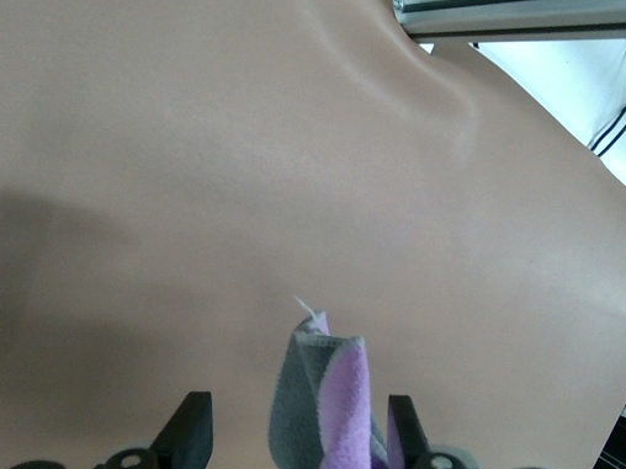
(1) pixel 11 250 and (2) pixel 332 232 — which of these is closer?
(1) pixel 11 250

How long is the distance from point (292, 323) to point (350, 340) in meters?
0.388

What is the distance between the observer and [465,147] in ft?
2.086

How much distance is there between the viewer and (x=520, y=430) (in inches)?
37.75

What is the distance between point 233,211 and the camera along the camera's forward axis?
484mm

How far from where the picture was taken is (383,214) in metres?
0.592

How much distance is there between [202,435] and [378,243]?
46.5 centimetres

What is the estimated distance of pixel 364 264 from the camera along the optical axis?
1.959 feet

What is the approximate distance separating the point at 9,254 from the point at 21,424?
0.532 feet

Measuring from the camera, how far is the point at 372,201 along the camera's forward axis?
576 millimetres

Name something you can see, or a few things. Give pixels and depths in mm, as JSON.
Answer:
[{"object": "towel", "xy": [333, 426], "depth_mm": 173}]

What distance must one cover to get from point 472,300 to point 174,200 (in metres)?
0.499

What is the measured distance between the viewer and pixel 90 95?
39.1 centimetres

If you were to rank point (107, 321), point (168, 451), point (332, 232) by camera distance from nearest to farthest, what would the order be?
point (168, 451), point (107, 321), point (332, 232)

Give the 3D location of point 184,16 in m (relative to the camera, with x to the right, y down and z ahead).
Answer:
(-0.108, -0.183, 0.411)

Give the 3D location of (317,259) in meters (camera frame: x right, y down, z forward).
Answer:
(0.005, 0.029, 0.555)

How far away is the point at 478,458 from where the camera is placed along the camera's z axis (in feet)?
2.938

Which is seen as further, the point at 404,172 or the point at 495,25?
the point at 404,172
